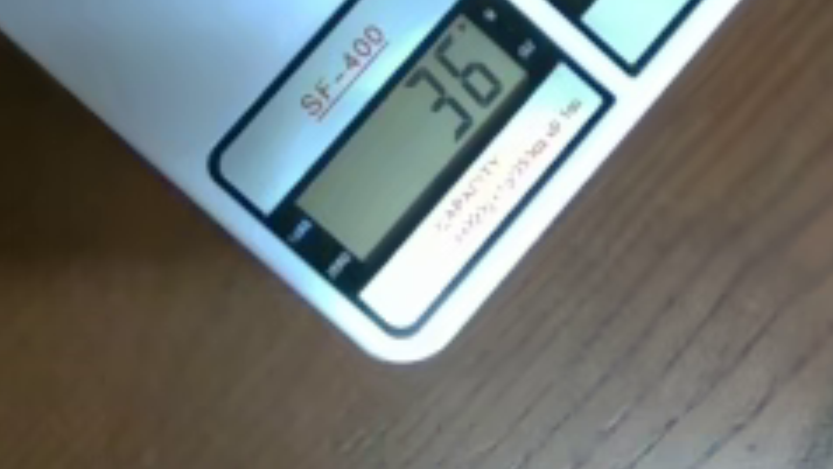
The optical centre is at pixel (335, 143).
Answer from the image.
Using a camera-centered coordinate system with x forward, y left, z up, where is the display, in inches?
(9.4, -0.9, 0.4)
